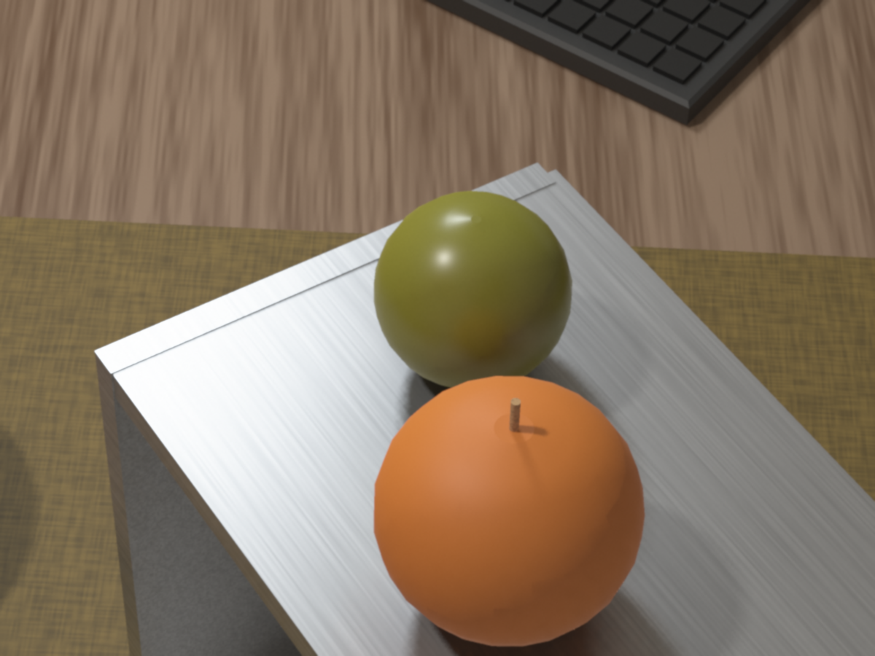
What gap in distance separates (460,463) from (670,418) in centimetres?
11.3

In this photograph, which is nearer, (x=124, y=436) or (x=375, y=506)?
(x=375, y=506)

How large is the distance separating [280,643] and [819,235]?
13.11 inches

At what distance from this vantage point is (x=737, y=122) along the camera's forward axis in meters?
1.121

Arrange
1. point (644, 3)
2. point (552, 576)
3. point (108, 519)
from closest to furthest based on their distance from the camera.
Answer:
point (552, 576) → point (108, 519) → point (644, 3)

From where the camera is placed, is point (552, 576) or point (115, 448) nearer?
point (552, 576)

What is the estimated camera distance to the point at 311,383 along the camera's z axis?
0.726 m

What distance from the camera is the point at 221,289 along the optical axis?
3.416 feet

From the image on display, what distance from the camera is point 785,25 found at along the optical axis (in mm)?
1164

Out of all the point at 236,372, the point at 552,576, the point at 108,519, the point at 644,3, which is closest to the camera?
the point at 552,576

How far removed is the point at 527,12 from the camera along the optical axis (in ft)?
3.766

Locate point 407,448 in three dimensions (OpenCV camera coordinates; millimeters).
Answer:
(-8, 31, 637)

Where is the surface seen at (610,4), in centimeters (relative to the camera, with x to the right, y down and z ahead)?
(8.0, -14.9, 115.3)

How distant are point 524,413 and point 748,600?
91 mm

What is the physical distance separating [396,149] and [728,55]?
0.520 ft

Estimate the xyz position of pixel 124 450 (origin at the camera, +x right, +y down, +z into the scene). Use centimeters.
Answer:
(-9.4, 3.7, 75.2)

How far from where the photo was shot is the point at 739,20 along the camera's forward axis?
44.98 inches

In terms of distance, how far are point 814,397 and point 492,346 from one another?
0.345 metres

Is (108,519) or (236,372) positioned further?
(108,519)

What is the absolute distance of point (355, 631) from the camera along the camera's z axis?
66.5cm

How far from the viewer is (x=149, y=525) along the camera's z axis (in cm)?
78.4

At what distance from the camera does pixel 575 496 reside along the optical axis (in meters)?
0.622

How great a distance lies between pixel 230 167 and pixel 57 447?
0.569 feet
